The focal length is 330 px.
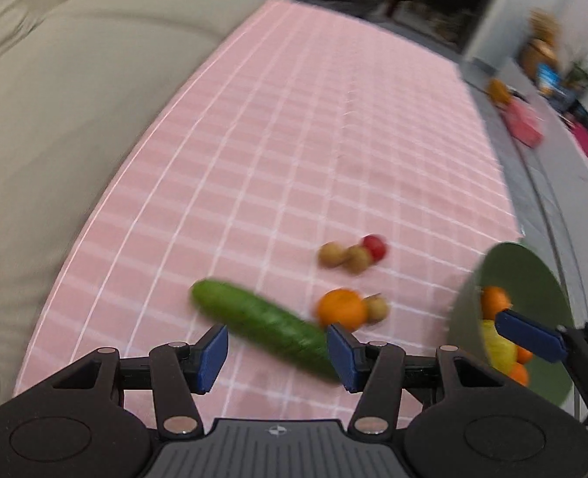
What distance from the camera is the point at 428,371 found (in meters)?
0.090

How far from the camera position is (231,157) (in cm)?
36.8

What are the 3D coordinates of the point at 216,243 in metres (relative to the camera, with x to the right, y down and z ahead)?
(-0.073, 0.004, 0.304)

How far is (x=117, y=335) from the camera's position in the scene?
234mm

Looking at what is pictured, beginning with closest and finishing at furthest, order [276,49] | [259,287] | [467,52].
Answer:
[259,287]
[276,49]
[467,52]

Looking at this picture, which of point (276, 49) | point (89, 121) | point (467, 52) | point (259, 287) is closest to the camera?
point (259, 287)

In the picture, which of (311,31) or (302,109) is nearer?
(302,109)

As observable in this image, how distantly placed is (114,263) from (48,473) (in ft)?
0.862

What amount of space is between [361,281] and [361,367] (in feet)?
0.737

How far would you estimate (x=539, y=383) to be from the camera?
0.899ft

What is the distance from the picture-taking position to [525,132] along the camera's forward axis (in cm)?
156.4

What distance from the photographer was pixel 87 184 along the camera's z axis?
310 mm

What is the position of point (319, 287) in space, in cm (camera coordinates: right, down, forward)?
(2.4, 4.6, 30.4)

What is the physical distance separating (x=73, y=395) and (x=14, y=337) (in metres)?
0.265

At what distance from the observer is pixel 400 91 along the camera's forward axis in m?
0.578

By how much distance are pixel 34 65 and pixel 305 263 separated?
0.599 m

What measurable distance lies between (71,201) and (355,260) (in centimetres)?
30.9

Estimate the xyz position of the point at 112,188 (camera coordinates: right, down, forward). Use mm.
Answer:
(-193, -57, 308)

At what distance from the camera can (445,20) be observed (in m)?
2.636

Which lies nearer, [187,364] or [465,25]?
[187,364]

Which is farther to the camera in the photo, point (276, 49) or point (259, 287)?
point (276, 49)

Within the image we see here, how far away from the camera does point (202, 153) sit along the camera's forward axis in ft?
1.186

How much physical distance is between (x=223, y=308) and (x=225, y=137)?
233 millimetres
